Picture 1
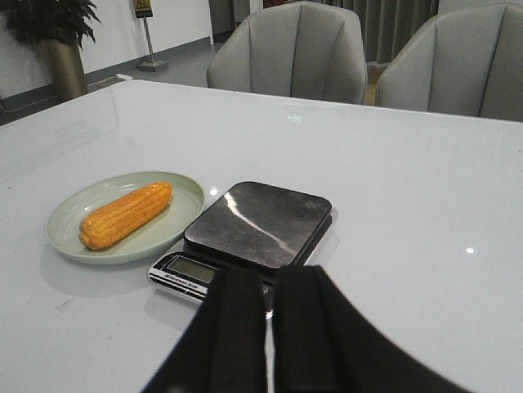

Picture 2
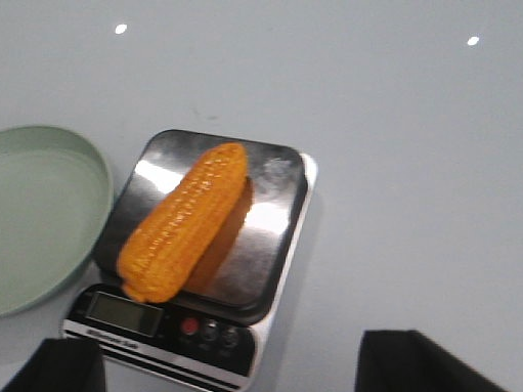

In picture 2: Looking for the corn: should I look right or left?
left
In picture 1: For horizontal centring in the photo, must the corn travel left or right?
right
